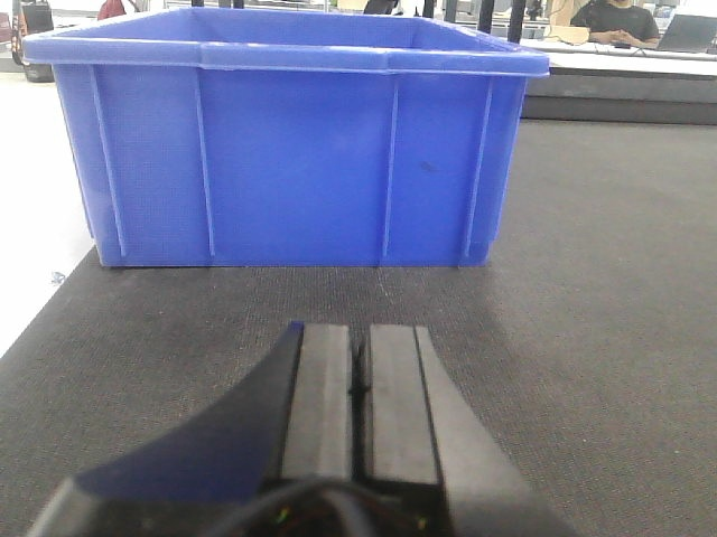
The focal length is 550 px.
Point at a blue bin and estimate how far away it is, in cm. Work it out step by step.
Pixel: (242, 137)
Edge pixels: (71, 137), (514, 137)
Size in pixels = 514 − 71 = 443 px
Real size ≈ 31.3 cm
Distance = focal length × real size / size in pixels = 550 × 31.3 / 443 = 38.9 cm
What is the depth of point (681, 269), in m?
0.48
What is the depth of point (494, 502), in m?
0.07
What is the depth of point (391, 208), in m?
0.42
